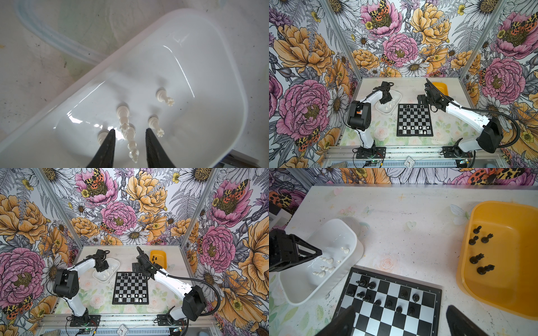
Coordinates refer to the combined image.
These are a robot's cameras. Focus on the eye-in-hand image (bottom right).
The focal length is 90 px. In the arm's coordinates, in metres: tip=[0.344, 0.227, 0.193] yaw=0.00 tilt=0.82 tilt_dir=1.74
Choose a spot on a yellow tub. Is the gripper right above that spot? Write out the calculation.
Yellow tub: pixel (509, 284)
Going straight down, the gripper lands at: (411, 298)
Error right in the image ≈ 0.250 m
Error up in the image ≈ 0.032 m
Image right, in the arm's axes = (cos(yaw), sin(yaw)) = (cos(0.00), sin(0.00)) = (1.000, 0.000)
Image up, in the arm's axes = (-sin(yaw), cos(yaw)) = (0.000, 1.000)
Move = error right × image right + error up × image up = 0.250 × (1.000, 0.000) + 0.032 × (0.000, 1.000) = (0.250, 0.032) m
Goal = tip + move = (0.344, 0.227) + (0.250, 0.032) = (0.594, 0.259) m
Distance to move = √(0.250² + 0.032²) = 0.252 m
Lined up (within 0.02 m)? 0.252 ≥ 0.02, so no
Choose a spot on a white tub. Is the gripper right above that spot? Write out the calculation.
White tub: pixel (337, 230)
Going straight down, the gripper lands at: (411, 298)
Error right in the image ≈ -0.264 m
Error up in the image ≈ 0.220 m
Image right, in the arm's axes = (cos(yaw), sin(yaw)) = (cos(0.00), sin(0.00)) = (1.000, 0.000)
Image up, in the arm's axes = (-sin(yaw), cos(yaw)) = (0.000, 1.000)
Move = error right × image right + error up × image up = -0.264 × (1.000, 0.000) + 0.220 × (0.000, 1.000) = (-0.264, 0.220) m
Goal = tip + move = (0.344, 0.227) + (-0.264, 0.220) = (0.080, 0.447) m
Distance to move = √((-0.264)² + 0.220²) = 0.344 m
Lined up (within 0.02 m)? 0.344 ≥ 0.02, so no
